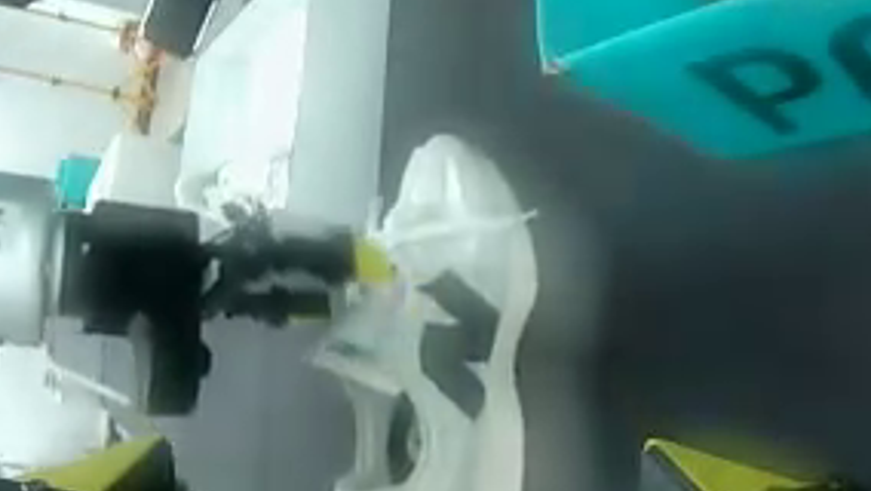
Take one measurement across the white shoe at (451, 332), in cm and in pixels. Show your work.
Real size ≈ 12.8 cm
Edge pixels: (334, 324), (518, 338)
Apparent size = √((518 − 334)² + (338 − 324)²) = 185 px
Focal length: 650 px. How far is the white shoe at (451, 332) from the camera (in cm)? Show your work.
Depth = focal length × real size / apparent size = 650 × 12.8 / 185 = 45.0 cm
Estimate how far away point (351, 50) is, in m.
0.64
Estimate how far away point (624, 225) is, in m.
0.40
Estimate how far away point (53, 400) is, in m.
3.77
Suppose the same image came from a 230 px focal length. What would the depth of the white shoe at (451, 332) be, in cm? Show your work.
Depth = focal length × real size / apparent size = 230 × 12.8 / 185 = 15.9 cm
